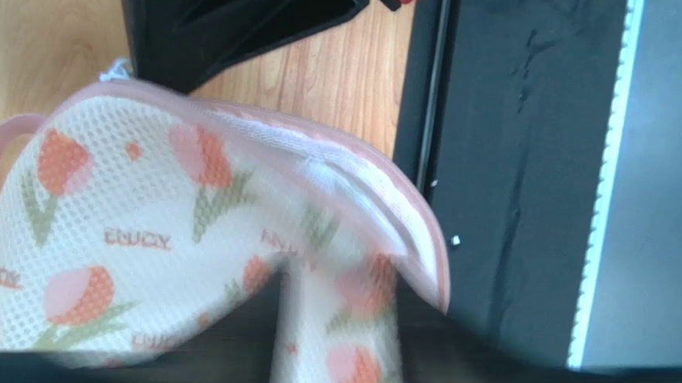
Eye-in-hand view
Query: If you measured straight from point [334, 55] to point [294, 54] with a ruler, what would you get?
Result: 0.9 inches
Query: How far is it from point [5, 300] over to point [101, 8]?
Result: 5.5 inches
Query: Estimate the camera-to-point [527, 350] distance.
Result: 12.7 inches
